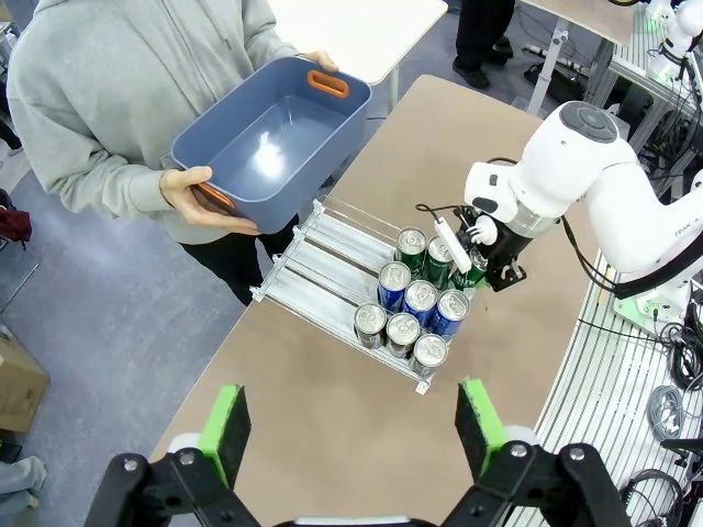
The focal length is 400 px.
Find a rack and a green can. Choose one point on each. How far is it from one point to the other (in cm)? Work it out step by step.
Rack: at (323, 277), depth ~ 77.7 cm
Green can: at (411, 246), depth ~ 64.1 cm
Offset in the image plane ~ 16.2 cm
Depth offset = 77.7 - 64.1 = 13.6 cm
Total distance = sqrt(offset in the image plane**2 + depth offset**2) = sqrt(16.2**2 + 13.6**2) = 21.2 cm
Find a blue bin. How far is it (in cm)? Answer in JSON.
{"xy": [287, 126], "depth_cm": 65.9}
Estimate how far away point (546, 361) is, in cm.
68.4
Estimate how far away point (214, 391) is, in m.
0.699
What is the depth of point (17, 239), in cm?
172.8
